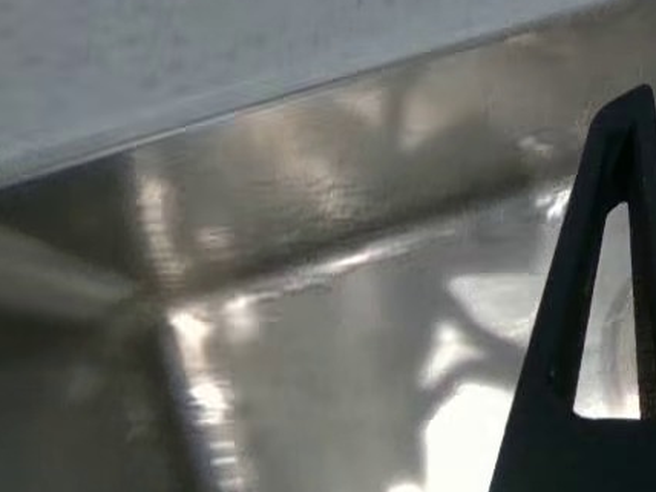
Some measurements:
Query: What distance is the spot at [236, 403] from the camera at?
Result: About 45.9cm.
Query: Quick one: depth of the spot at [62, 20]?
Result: About 25.6cm.
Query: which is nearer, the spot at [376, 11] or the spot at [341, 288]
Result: The spot at [376, 11].
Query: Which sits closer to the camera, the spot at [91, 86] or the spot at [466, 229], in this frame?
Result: The spot at [91, 86].
